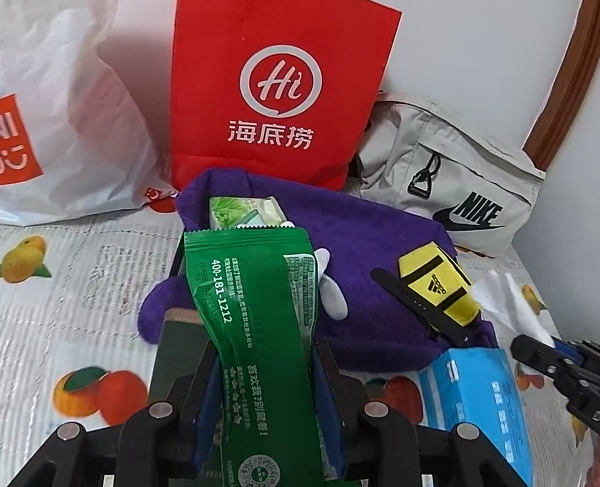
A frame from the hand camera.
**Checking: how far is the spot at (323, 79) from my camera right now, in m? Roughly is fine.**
0.30 metres

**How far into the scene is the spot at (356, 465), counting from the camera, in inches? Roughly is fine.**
2 inches

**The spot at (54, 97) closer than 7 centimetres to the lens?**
No

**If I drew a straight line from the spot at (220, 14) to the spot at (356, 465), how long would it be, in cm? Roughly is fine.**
33 centimetres

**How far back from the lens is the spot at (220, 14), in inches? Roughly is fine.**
9 inches

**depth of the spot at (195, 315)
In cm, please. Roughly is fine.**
19 centimetres

